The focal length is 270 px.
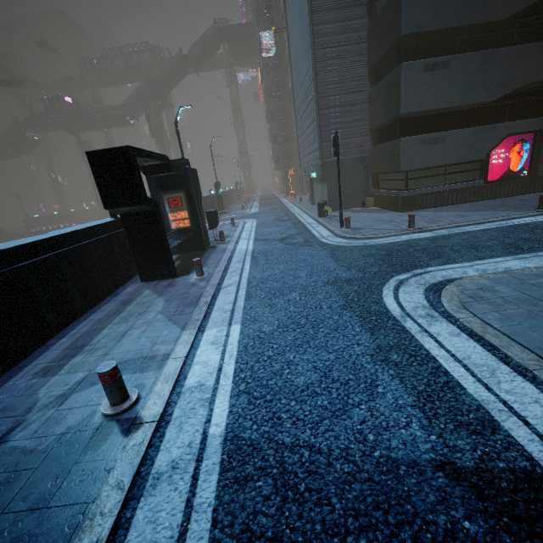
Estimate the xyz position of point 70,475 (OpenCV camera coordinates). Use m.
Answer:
(-2.04, 2.07, 2.76)

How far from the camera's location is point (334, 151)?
11.5 m

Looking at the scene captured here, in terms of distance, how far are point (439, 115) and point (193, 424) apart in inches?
679

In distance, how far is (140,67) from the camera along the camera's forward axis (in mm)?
60594

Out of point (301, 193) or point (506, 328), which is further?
point (301, 193)

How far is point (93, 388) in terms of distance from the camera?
403cm

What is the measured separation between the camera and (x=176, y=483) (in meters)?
2.54

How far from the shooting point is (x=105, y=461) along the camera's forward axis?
2857 millimetres

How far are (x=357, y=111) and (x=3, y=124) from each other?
349 feet

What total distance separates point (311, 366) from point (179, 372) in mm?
1977

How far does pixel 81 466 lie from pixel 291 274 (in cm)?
568

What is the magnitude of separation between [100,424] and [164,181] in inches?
380

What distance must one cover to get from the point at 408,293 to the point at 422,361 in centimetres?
220

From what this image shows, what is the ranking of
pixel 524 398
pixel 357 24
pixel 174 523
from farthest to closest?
pixel 357 24 > pixel 524 398 > pixel 174 523

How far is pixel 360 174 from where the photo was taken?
56.1 feet

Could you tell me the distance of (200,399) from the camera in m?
3.52

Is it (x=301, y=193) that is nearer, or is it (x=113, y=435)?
(x=113, y=435)

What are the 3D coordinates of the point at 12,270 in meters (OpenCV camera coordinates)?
(-4.90, -0.02, 5.14)

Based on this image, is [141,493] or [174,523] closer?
[174,523]

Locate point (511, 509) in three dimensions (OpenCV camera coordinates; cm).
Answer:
(178, 177, 201)

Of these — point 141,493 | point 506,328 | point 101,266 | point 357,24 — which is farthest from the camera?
point 357,24

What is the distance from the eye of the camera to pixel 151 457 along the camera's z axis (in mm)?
2852

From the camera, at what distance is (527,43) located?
1295cm
